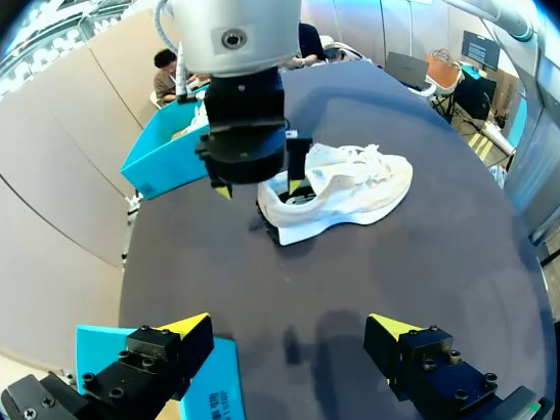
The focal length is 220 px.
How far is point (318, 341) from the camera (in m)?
0.291
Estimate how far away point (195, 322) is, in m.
0.093
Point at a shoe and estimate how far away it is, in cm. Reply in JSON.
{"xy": [350, 190], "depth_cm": 30.3}
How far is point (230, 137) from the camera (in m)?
0.165
